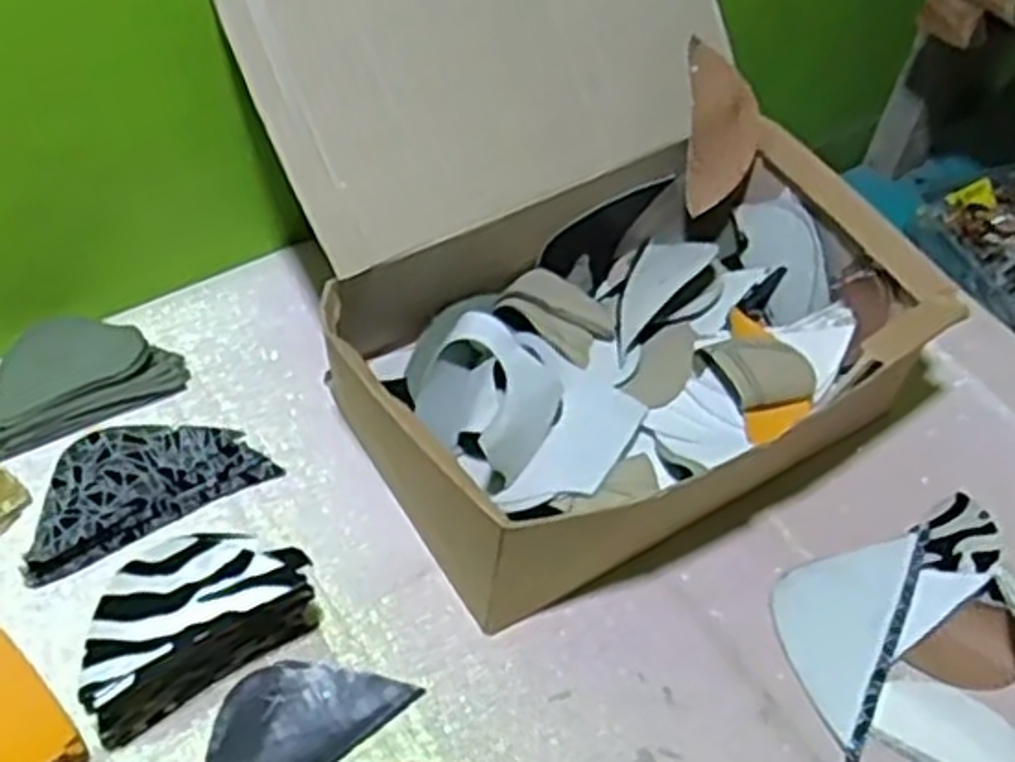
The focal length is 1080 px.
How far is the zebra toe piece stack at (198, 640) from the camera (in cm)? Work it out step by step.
Endpoints: (77, 697), (307, 555)
Actual size ≈ 13.8 cm
Apparent size = √((307 − 77)² + (697 − 555)²) = 270 px
Distance from the camera = focal length × actual size ÷ apparent size = 1080 × 13.8 ÷ 270 = 55.2 cm
